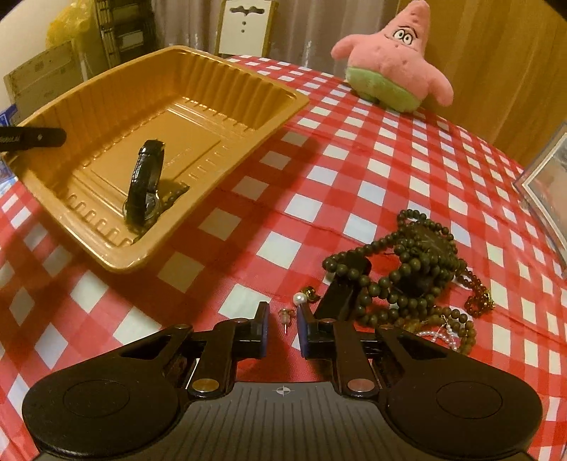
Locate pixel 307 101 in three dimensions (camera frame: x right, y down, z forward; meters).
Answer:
(0.027, -0.158, 0.263)

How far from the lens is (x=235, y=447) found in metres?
0.038

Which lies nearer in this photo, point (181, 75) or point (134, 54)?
point (181, 75)

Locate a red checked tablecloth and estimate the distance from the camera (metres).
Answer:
(340,170), 0.278 metres

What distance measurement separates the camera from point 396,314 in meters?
0.168

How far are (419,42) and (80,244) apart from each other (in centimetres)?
56.2

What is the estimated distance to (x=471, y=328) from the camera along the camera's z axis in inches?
6.26

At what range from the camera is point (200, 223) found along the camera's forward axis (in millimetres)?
213

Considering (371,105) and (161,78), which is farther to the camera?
(371,105)

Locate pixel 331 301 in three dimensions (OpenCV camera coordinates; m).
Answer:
(0.030, 0.036, 0.163)

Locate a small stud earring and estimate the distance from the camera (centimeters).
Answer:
(284, 316), 17.1 centimeters

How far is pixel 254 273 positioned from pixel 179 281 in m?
0.055

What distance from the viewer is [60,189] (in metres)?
0.186

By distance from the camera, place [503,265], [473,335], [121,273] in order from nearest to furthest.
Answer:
[121,273], [473,335], [503,265]

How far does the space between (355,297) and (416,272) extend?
0.151ft

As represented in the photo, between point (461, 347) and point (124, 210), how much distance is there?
28.3cm

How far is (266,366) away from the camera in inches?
5.88

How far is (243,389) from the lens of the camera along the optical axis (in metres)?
0.056

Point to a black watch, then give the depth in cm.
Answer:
[145, 181], 17.8 cm

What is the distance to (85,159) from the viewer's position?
21.1 centimetres
